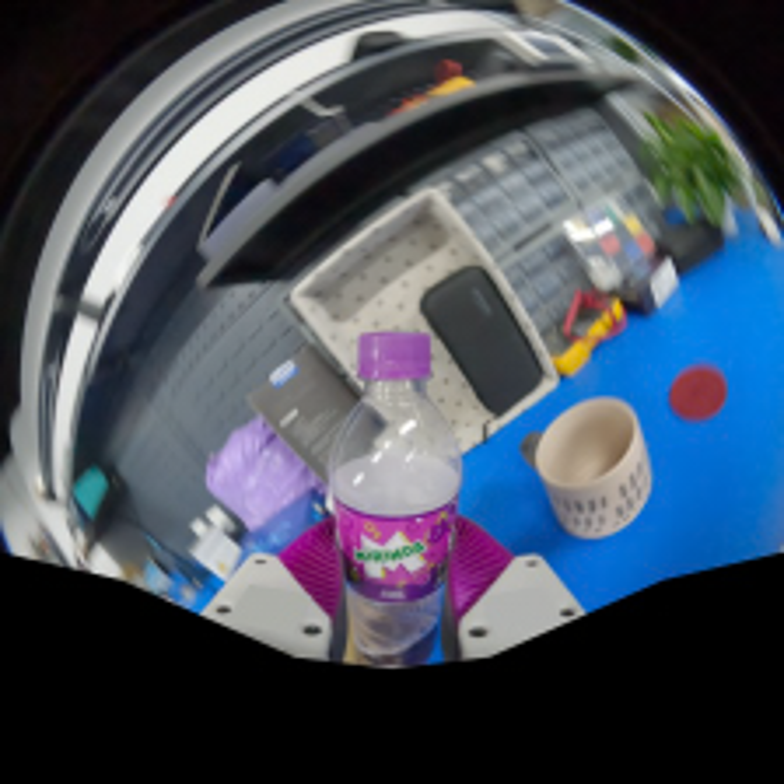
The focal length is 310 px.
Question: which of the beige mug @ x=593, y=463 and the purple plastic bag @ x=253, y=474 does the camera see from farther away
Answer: purple plastic bag

